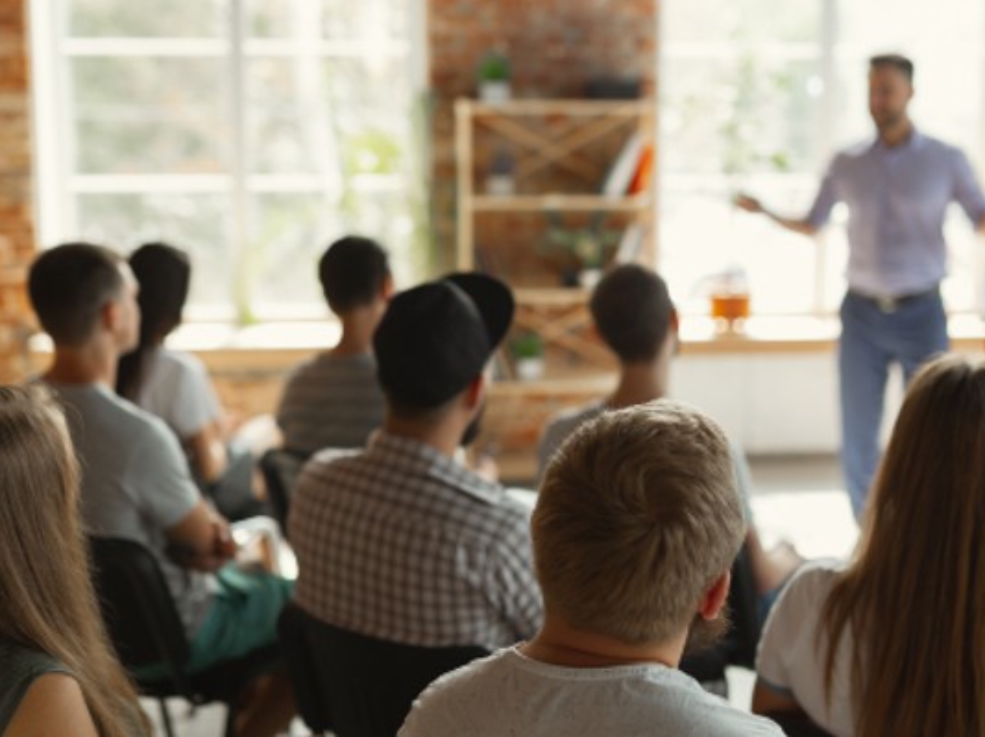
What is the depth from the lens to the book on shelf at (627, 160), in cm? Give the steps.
Edges: (643, 133), (605, 197)
Real size across the view ≈ 33.9 cm
Size in the image = √((643 - 605)² + (197 - 133)²) = 74 px
Focal length ≈ 1480 px
Distance from the camera = focal length · real size / size in the image = 1480 · 33.9 / 74 = 678.0 cm
